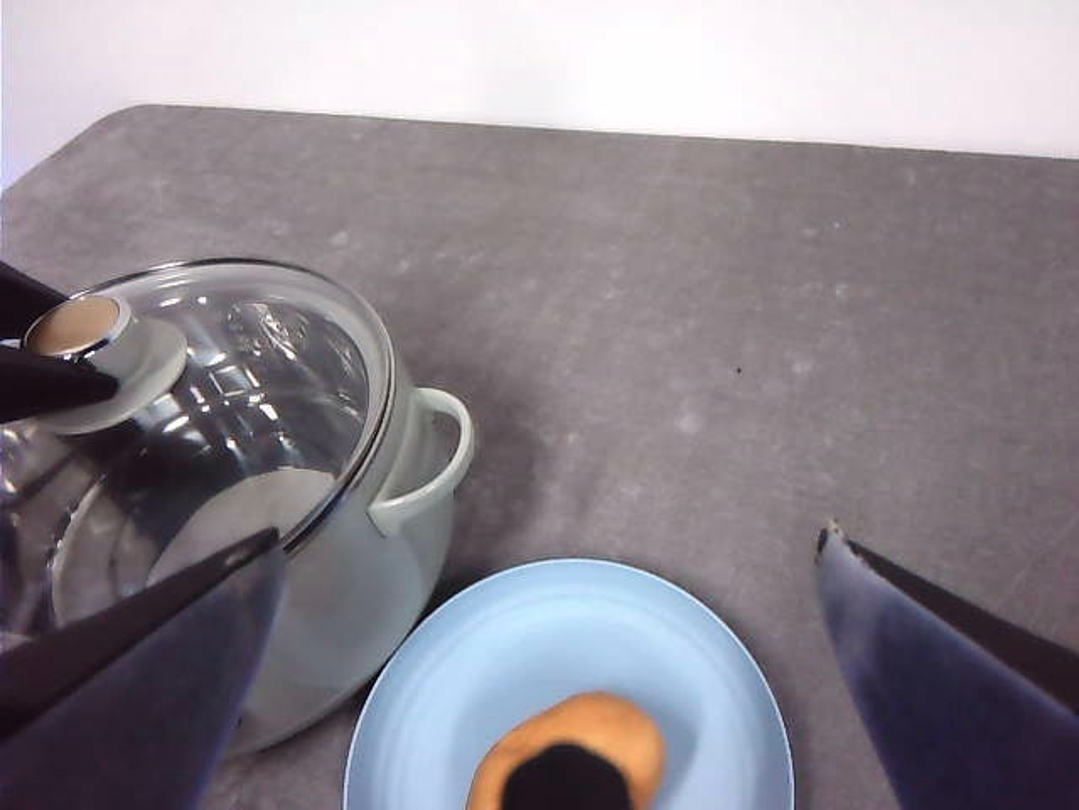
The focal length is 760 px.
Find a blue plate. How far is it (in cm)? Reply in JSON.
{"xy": [536, 633], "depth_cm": 40.3}
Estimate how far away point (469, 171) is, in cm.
72.1
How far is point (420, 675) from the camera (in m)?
0.386
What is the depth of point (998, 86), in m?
0.602
